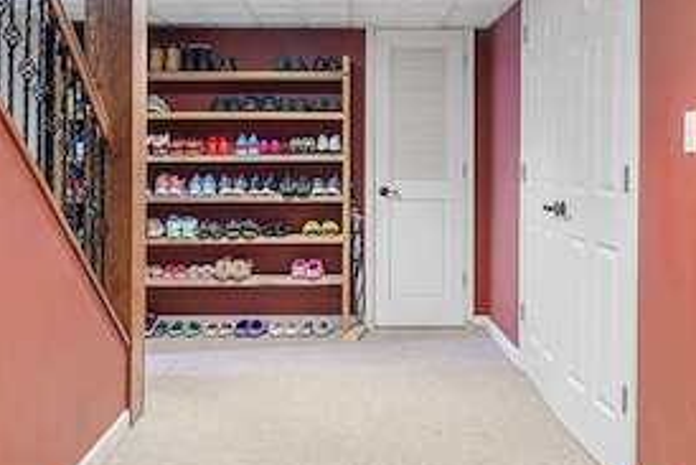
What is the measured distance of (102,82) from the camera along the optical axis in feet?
10.5

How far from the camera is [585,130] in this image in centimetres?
308

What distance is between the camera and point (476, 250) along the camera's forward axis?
209 inches

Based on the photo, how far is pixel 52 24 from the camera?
2695 millimetres

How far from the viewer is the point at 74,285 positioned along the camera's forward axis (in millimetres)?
2723

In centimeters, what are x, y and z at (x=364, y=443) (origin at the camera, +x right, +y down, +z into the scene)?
(7, 89, 320)

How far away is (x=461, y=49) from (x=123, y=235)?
2939 millimetres

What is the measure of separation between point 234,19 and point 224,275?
1.74 meters

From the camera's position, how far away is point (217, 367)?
4418 mm

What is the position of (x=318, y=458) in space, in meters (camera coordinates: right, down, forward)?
(-0.11, 0.90, 3.04)

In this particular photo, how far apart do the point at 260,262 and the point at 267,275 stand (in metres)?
0.13

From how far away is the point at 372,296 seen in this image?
17.5 feet

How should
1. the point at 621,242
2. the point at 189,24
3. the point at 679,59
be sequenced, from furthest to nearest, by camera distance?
the point at 189,24 → the point at 621,242 → the point at 679,59

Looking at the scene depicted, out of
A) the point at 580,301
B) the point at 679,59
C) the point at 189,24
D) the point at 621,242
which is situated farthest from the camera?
the point at 189,24

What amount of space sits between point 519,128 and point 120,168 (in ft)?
7.61

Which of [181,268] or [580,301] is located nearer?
[580,301]

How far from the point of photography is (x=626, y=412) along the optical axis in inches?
105

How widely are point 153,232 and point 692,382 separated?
3.83 m

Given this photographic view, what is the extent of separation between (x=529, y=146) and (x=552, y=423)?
1.49 meters

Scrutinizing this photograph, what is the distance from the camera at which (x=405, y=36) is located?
5164 millimetres

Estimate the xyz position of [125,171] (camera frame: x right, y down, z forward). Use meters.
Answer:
(-0.95, -0.27, 3.18)

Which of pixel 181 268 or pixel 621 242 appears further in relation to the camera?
pixel 181 268

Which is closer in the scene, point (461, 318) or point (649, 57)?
point (649, 57)
